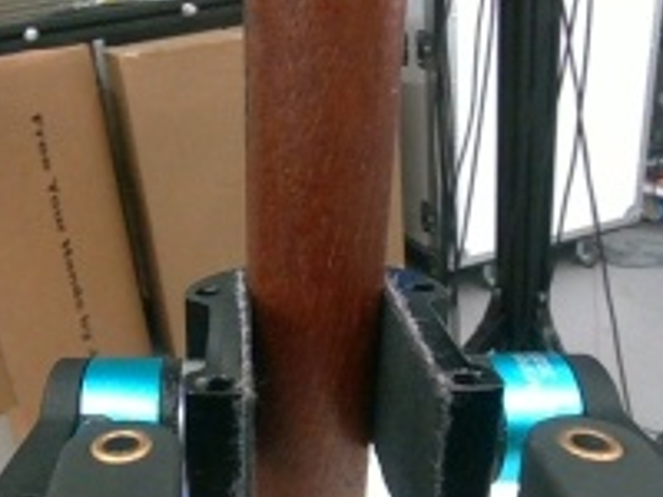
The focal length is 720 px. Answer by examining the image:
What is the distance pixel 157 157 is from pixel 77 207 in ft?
0.85

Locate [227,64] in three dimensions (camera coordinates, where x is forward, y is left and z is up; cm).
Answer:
(184.0, 26.9, 46.3)

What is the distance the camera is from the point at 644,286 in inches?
94.46

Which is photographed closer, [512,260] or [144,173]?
[512,260]

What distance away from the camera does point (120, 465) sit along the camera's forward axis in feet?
0.21

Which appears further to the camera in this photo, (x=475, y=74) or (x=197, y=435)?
(x=475, y=74)

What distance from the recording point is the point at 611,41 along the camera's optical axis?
2384 mm

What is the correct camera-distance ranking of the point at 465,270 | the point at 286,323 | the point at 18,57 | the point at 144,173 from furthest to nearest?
the point at 465,270, the point at 144,173, the point at 18,57, the point at 286,323

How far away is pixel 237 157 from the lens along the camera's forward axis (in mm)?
1906

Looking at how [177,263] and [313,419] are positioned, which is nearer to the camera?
[313,419]

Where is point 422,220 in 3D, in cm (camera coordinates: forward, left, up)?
(239.5, -28.4, 8.7)

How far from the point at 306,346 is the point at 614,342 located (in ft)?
6.99

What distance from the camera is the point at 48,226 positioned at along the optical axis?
5.063 feet

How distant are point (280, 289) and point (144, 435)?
0.03 m

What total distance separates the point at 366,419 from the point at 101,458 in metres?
0.06

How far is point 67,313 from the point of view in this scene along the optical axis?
1627 millimetres

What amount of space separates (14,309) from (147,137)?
1.903 ft

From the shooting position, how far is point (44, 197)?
1533 millimetres

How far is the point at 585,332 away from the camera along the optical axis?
7.120 feet

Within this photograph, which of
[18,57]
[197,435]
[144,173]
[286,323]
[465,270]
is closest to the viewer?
[197,435]

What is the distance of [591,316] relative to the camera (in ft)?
7.39

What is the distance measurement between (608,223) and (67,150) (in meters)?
1.91

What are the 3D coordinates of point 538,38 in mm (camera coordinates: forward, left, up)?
(1383, -364, 375)
